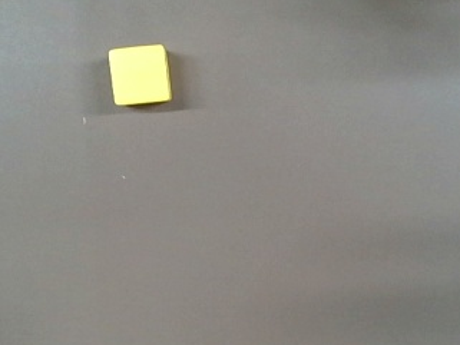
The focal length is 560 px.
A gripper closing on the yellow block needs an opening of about 4.9 centimetres.
